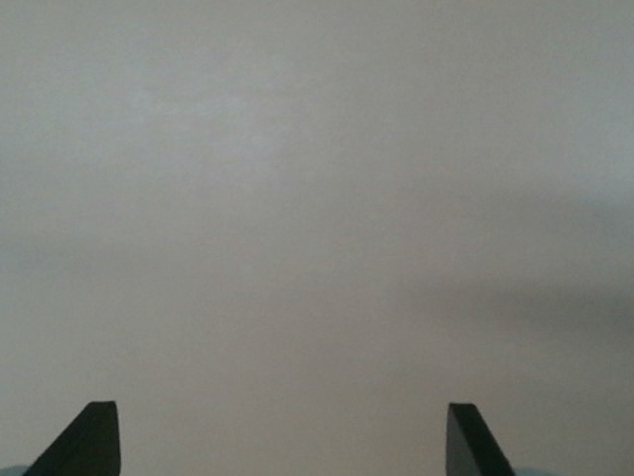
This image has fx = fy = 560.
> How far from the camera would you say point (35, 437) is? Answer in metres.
0.596 metres.
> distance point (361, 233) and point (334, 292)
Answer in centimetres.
6.2 centimetres.
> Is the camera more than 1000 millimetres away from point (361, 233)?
Nope.
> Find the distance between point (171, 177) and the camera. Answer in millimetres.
542 millimetres.
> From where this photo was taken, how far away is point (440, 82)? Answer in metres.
0.498 metres.
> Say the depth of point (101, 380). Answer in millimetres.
576 millimetres.
